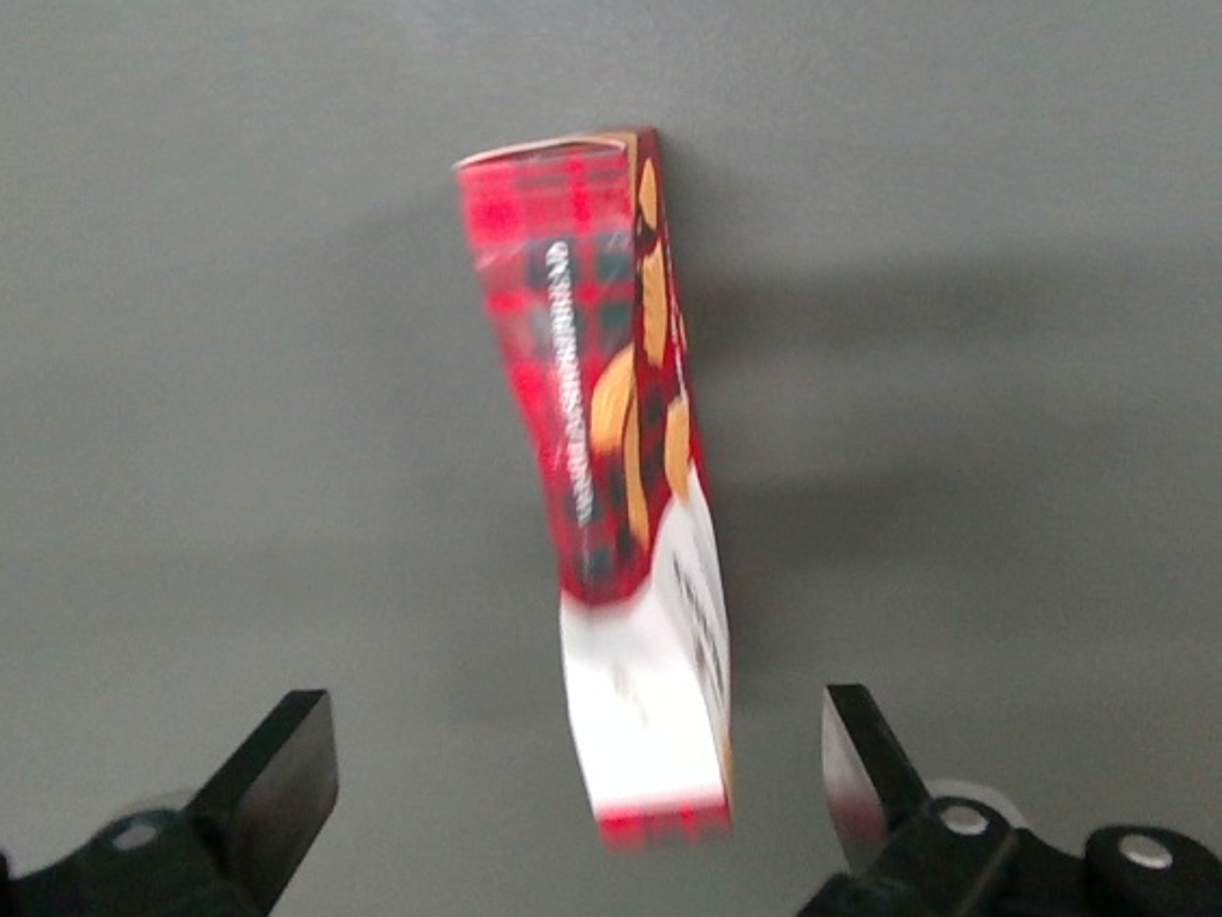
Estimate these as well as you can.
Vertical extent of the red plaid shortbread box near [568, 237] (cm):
10.1
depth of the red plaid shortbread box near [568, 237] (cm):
19.5
